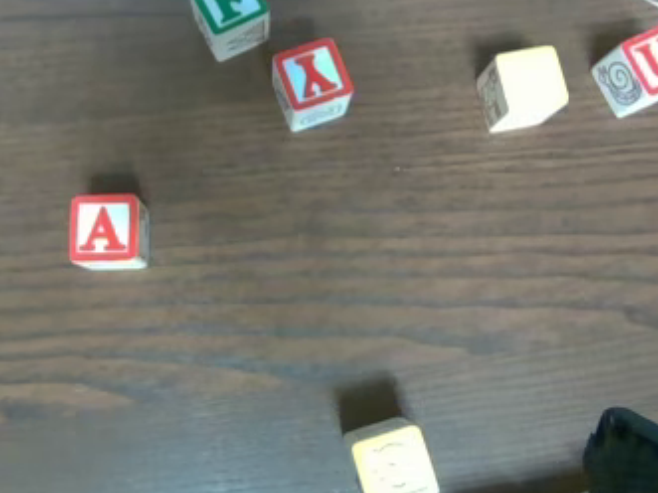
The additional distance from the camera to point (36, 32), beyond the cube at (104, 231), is 4.3 cm.
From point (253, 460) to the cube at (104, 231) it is 12.6 cm.
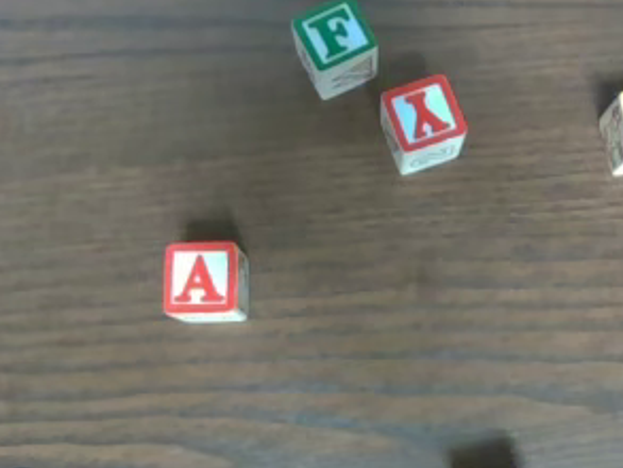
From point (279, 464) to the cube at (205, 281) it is 8.7 cm.
